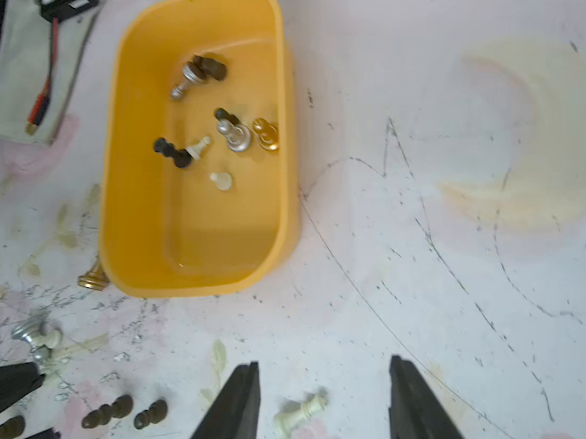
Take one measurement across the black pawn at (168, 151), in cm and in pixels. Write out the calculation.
Real size ≈ 3.8 cm
Edge pixels: (154, 143), (189, 163)
Apparent size = √((189 − 154)² + (163 − 143)²) = 40 px
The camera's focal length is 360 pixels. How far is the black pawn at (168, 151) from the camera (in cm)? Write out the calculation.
Depth = focal length × real size ÷ apparent size = 360 × 3.8 ÷ 40 = 34.2 cm
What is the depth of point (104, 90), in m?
0.41
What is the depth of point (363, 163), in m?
0.31
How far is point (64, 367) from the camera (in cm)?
34.8
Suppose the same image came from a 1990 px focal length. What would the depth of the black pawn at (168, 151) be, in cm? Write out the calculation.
Depth = focal length × real size ÷ apparent size = 1990 × 3.8 ÷ 40 = 189.1 cm
